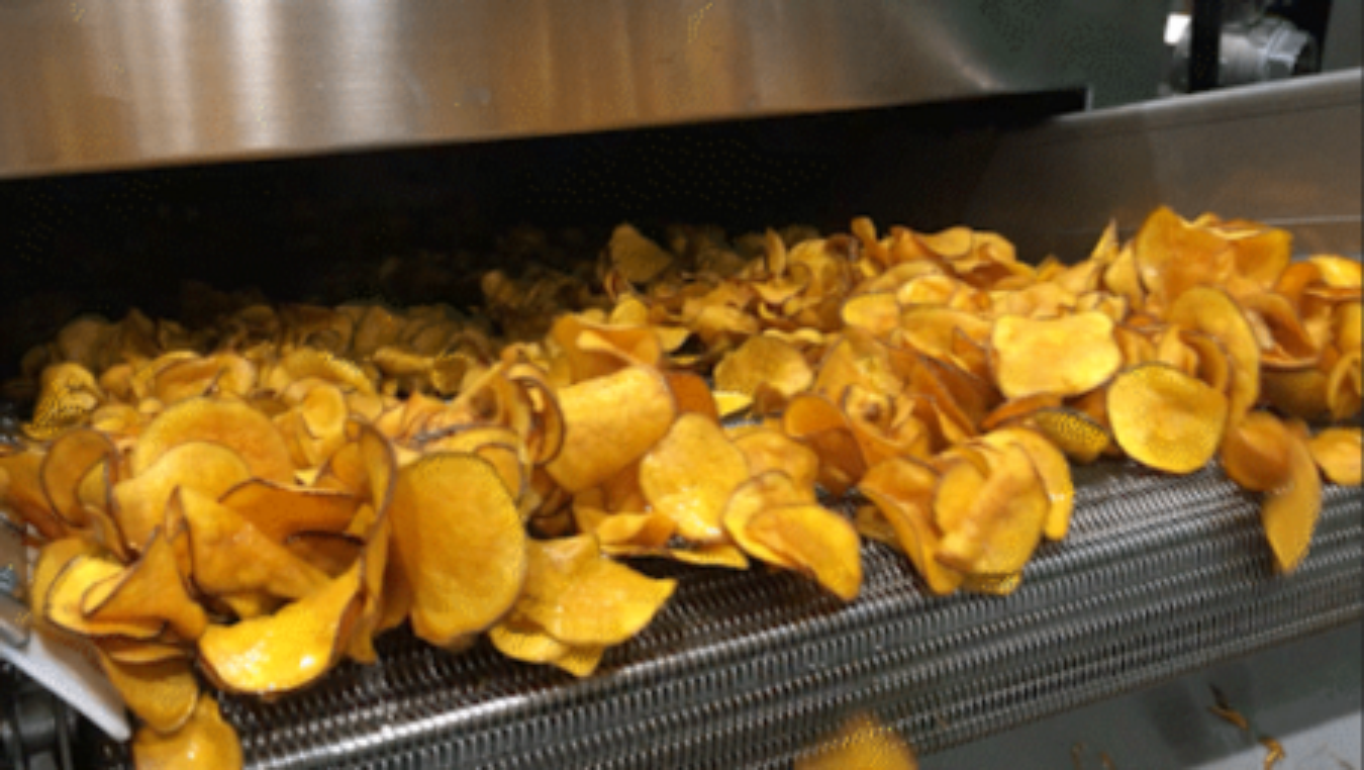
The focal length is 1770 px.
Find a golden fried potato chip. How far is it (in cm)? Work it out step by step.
Position in the image: (459, 544)
Edges: (447, 453), (468, 635)
Size in pixels = √((468 − 447)² + (635 − 453)²) = 183 px
Physical size ≈ 5.5 cm
Depth = focal length × physical size / size in pixels = 1770 × 5.5 / 183 = 53.2 cm
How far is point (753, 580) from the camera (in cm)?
60.0
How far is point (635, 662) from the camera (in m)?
0.57
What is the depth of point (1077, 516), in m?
0.66
